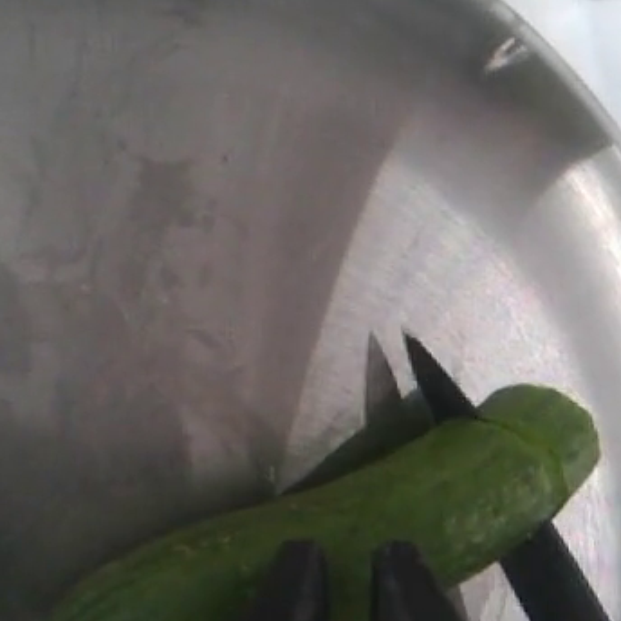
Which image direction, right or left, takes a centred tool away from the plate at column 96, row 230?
right
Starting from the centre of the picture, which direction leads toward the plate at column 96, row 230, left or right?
left
